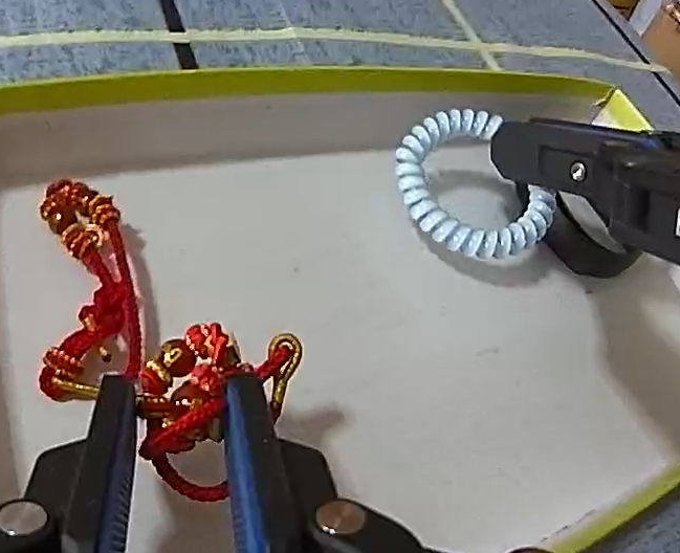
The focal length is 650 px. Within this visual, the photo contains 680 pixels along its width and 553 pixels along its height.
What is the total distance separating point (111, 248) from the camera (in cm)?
16.0

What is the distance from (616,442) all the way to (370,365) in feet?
0.295

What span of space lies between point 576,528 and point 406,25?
229 mm

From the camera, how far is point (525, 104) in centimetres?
24.7

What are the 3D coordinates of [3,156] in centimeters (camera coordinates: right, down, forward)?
(-9.4, -3.4, 16.1)

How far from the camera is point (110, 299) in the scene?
5.91 inches

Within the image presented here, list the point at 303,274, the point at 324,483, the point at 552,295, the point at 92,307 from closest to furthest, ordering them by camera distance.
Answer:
1. the point at 324,483
2. the point at 92,307
3. the point at 303,274
4. the point at 552,295

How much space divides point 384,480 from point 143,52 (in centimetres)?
17.0

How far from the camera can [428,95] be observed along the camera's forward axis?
8.72 inches

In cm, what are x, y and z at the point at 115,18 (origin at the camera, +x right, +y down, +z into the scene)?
(-8.5, -10.2, 22.7)

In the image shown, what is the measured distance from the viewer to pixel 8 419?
5.15 inches

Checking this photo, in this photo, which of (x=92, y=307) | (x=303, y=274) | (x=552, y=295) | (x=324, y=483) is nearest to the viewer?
(x=324, y=483)

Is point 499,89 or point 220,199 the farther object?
point 499,89

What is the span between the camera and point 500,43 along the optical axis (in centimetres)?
31.6

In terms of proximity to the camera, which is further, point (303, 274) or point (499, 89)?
point (499, 89)

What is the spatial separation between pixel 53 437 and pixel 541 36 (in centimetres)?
32.5

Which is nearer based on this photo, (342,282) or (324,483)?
(324,483)

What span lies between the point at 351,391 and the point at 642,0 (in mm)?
1090

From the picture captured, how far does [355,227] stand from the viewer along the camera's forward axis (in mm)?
202

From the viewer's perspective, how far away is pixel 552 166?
0.188 metres

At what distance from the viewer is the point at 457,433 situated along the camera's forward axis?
0.173 metres

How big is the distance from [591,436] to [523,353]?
3.5 centimetres

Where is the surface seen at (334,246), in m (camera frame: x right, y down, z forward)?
(-0.002, -0.009, 0.195)
